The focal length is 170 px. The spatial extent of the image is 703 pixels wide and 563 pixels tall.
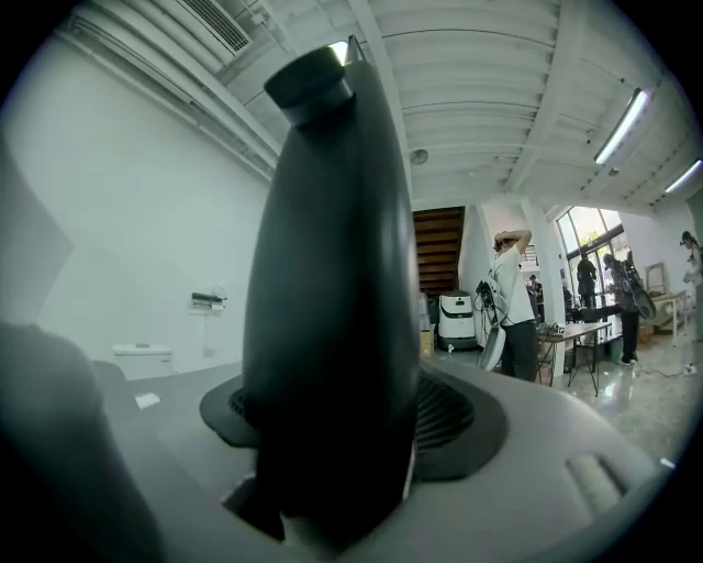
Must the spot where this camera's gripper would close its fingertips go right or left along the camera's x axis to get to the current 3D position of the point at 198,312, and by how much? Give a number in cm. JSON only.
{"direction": "left", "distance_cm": 115.6}

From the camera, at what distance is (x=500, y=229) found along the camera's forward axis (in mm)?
2038

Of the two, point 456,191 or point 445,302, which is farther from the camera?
point 445,302

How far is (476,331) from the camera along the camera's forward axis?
2.191 metres

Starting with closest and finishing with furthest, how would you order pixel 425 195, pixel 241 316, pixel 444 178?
1. pixel 241 316
2. pixel 444 178
3. pixel 425 195

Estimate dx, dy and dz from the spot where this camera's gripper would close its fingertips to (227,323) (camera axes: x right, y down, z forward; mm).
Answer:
(-1049, 364, 1131)

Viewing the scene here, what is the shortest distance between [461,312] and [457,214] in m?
1.674

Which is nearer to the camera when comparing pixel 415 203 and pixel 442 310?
pixel 415 203

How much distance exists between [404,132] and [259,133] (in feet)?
4.634

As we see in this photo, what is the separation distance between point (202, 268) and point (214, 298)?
26.3 cm

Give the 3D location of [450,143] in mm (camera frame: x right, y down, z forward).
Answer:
(1143, -1481, 1372)

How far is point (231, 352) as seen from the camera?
1.209m

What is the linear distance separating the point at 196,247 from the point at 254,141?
3.735ft

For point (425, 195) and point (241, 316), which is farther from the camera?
point (425, 195)

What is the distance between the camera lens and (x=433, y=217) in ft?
8.567

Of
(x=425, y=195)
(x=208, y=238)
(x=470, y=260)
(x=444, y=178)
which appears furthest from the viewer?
(x=470, y=260)

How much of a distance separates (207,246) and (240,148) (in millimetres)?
1068

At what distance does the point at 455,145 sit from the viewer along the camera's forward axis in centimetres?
137.7

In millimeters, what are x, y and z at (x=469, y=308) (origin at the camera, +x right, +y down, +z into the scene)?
(2032, 537, 2388)

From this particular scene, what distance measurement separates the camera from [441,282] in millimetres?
3280

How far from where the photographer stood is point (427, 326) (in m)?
2.681

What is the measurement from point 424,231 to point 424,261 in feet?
2.076

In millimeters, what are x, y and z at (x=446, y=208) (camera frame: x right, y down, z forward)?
(1626, -1127, 2396)

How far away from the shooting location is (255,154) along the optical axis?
1.288 metres

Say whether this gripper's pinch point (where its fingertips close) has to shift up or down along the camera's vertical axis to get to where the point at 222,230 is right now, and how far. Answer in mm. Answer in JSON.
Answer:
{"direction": "up", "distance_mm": 473}

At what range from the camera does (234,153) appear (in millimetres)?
1244

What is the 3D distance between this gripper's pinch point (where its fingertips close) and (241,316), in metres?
1.647
